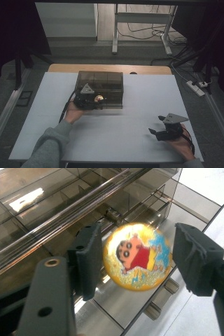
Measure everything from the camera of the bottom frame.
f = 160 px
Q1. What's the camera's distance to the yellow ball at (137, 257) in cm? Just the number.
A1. 9.2

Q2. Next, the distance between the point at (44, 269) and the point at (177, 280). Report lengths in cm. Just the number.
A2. 14.9

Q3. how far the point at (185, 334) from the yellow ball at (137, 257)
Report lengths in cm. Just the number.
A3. 10.9

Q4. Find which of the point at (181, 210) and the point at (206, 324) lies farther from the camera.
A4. point at (181, 210)

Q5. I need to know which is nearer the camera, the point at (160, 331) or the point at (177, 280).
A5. point at (160, 331)

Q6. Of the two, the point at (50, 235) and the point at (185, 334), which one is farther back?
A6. point at (185, 334)

